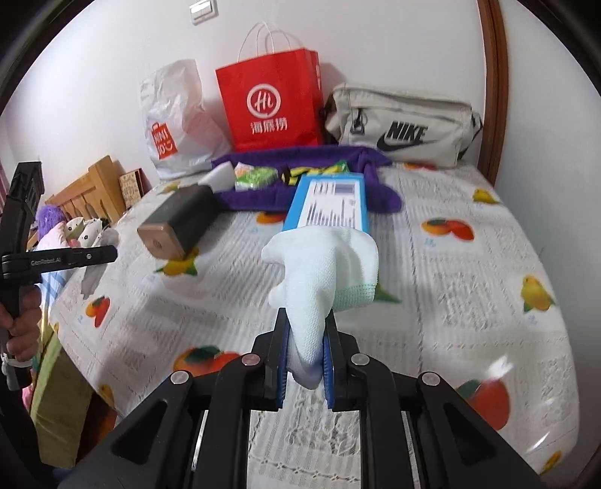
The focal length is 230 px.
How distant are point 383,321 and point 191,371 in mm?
194

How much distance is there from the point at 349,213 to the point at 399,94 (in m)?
0.37

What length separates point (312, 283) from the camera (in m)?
0.11

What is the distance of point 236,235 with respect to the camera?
0.33 metres

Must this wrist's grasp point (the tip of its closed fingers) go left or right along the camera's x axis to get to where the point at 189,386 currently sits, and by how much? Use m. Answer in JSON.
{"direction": "left", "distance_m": 0.039}

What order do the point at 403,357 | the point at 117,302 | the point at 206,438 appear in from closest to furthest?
the point at 206,438, the point at 403,357, the point at 117,302

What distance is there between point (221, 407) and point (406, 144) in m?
0.53

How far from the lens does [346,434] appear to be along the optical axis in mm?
138

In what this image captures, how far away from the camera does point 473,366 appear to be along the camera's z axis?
15.1 cm

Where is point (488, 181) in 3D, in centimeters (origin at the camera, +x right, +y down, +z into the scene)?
(55.9, -22.7, 51.4)

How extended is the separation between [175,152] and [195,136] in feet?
0.23

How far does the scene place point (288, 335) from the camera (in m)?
0.10

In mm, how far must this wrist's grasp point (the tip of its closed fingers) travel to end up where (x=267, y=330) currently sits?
100

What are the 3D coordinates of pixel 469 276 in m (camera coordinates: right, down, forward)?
(0.195, 0.024, 0.225)

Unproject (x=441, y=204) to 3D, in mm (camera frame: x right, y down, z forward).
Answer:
(231, -88, 337)

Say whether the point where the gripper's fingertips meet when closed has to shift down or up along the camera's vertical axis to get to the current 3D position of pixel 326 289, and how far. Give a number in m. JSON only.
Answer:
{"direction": "up", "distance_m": 0.021}

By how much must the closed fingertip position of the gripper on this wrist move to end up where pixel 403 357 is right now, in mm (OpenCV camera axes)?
(85, 52, 47)

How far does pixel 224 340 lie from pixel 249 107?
513mm

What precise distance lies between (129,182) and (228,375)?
3.616 feet

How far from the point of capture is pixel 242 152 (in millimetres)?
559

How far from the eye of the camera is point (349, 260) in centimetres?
12.2

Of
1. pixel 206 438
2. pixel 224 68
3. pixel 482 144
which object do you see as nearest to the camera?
pixel 206 438

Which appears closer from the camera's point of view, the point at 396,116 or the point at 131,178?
the point at 396,116

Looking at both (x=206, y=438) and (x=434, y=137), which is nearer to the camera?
(x=206, y=438)

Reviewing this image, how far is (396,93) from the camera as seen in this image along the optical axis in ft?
1.26

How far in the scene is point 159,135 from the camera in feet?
1.50

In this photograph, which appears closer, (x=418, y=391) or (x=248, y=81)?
(x=418, y=391)
